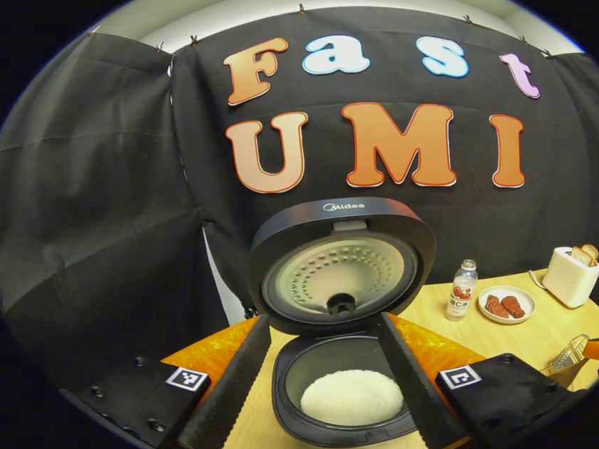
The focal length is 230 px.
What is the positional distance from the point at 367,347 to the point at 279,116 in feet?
2.56

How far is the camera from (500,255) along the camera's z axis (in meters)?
0.57

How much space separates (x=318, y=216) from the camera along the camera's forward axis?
0.663 ft

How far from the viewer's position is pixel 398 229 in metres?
0.21

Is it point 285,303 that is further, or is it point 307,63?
point 307,63

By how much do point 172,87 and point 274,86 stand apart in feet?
1.74

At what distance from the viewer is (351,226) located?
0.20m

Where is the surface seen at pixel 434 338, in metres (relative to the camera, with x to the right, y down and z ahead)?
(0.072, 0.071, 0.093)

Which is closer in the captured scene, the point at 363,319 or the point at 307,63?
the point at 363,319

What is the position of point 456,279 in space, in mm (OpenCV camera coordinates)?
(394, 159, 461)

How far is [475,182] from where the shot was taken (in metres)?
0.55

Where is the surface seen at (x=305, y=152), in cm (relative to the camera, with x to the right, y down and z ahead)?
(1.6, -26.7, 71.3)

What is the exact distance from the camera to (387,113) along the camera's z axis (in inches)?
22.96

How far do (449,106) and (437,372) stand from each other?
30.64 inches

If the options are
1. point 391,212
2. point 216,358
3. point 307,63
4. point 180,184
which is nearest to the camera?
point 216,358

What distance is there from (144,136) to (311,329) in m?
0.88

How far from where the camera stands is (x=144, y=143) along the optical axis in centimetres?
65.2

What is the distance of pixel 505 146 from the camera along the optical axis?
0.46 m

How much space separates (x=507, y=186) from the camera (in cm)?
50.7

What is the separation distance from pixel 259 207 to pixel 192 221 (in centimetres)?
31.1

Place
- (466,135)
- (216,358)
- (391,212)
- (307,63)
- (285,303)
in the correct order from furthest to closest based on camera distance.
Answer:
(307,63), (466,135), (285,303), (391,212), (216,358)

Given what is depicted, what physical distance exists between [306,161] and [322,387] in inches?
27.45

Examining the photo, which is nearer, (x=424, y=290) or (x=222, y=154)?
(x=424, y=290)
